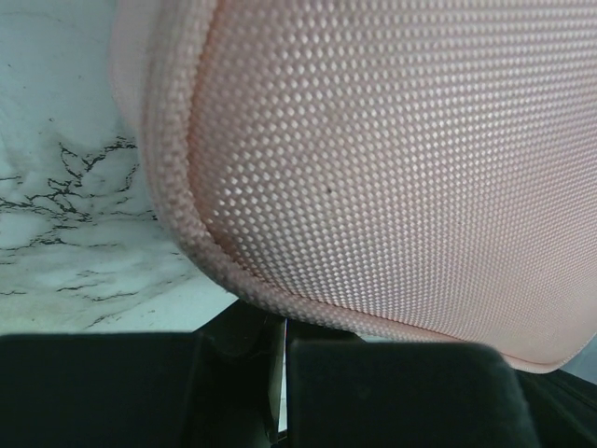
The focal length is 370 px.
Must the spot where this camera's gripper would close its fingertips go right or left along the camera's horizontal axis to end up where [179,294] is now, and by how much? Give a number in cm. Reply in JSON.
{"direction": "left", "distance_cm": 5.1}

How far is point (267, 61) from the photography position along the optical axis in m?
0.066

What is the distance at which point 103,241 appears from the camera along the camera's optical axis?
0.468 ft

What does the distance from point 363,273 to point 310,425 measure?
62mm

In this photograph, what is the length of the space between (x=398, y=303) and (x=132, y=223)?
107 mm

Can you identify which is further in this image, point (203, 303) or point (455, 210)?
point (203, 303)

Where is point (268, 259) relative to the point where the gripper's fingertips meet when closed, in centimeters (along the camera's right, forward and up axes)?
(-0.1, -6.9, 1.2)

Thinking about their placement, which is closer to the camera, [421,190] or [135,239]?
[421,190]

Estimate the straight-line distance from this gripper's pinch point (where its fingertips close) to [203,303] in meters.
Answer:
0.056

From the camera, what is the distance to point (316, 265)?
8.4cm

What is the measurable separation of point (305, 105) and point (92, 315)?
138 mm

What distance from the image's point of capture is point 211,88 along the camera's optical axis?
6.6cm

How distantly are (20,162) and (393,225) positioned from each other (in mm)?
119

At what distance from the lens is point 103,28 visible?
0.112 metres

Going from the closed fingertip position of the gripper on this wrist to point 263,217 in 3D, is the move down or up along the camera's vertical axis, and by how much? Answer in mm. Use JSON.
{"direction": "up", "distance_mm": 21}

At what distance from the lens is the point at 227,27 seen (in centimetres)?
6.4

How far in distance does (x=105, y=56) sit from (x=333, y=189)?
0.092 m

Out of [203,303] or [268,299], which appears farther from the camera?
[203,303]

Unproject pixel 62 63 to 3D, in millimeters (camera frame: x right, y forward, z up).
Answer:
(-73, 111, 51)

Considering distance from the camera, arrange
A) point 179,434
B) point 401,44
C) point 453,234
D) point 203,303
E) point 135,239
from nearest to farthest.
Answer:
point 179,434, point 401,44, point 453,234, point 135,239, point 203,303

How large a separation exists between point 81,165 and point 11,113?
0.024 metres

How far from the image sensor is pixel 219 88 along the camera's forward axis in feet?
0.217

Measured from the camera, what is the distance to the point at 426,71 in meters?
0.074

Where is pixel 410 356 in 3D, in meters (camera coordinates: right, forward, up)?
(0.010, 0.032, -0.011)

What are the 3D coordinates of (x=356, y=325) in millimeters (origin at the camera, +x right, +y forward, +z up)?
(14, 92, -24)

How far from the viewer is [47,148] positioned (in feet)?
0.391

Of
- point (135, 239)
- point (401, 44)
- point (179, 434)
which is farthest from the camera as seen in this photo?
point (135, 239)
